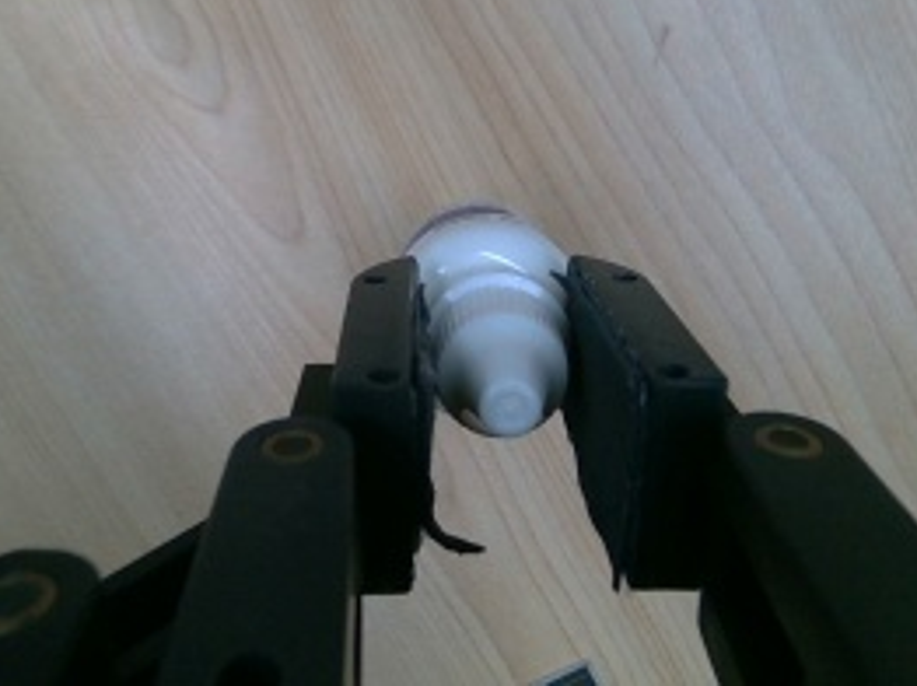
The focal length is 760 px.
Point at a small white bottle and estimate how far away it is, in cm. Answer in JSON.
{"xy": [491, 316], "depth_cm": 9.4}
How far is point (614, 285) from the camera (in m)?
0.096
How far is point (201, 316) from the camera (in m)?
0.192
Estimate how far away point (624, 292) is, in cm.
9.4
